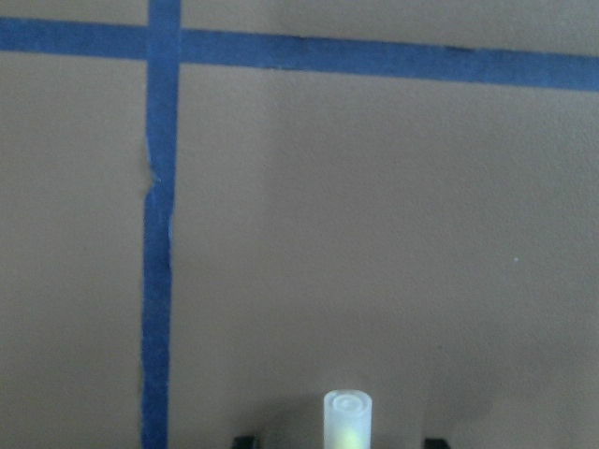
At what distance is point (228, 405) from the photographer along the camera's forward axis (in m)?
0.153

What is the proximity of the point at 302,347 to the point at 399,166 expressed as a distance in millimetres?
69

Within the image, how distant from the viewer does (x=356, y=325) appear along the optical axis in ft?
0.480

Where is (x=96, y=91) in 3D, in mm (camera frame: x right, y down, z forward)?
(-65, -42, 137)

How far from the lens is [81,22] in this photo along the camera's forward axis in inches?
5.27

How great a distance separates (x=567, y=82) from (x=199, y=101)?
4.45 inches

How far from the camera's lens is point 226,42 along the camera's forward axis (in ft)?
0.437

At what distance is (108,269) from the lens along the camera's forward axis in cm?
14.6

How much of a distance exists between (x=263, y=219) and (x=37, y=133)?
0.078 m

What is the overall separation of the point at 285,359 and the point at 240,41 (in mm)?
105

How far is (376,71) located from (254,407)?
12.0 cm

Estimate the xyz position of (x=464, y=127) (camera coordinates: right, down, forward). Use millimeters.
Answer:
(51, -30, 134)

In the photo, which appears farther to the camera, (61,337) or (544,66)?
(61,337)

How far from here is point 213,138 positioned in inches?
5.43

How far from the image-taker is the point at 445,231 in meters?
0.140

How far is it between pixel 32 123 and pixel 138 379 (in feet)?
0.306

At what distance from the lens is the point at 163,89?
5.36 inches

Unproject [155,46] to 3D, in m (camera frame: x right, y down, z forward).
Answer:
(-0.045, -0.055, 0.134)

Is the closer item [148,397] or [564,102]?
[564,102]

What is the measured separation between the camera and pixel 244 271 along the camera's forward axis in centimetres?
14.5
